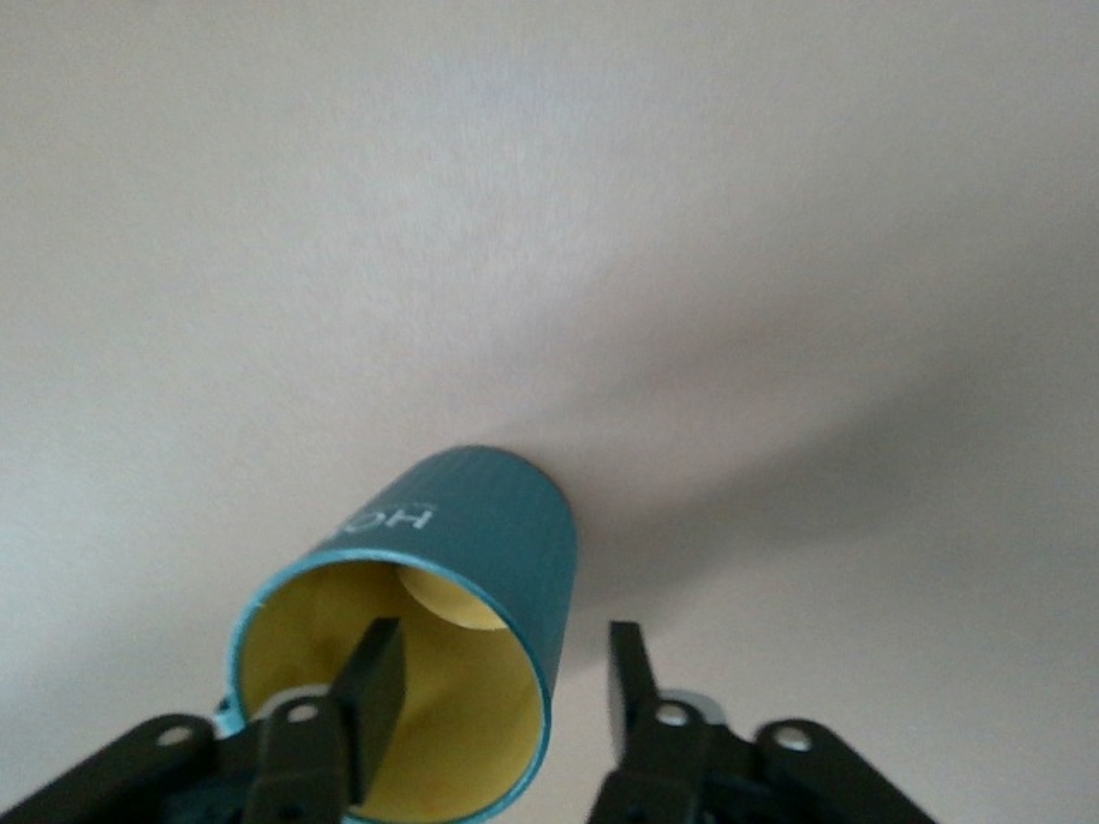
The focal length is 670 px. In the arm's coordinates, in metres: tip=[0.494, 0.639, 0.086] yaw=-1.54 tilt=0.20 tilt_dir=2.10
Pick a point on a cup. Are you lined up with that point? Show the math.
Cup: pixel (473, 524)
Going straight down, the gripper lands at: (562, 527)
Offset right in the image ≈ -0.014 m
Offset up in the image ≈ 0.025 m
Image right, in the arm's axes = (cos(yaw), sin(yaw)) = (cos(-1.54), sin(-1.54)) = (0.031, -1.000)
Image up, in the arm's axes = (-sin(yaw), cos(yaw)) = (1.000, 0.031)
Move = offset right * image right + offset up * image up = -0.014 * (0.031, -1.000) + 0.025 * (1.000, 0.031) = (0.025, 0.015) m
New position = tip + move = (0.494, 0.639) + (0.025, 0.015) = (0.519, 0.654) m
Distance to move = sqrt(0.025^2 + 0.015^2) = 0.029 m
Lined up (within 0.02 m)? 0.029 >= 0.02, so no
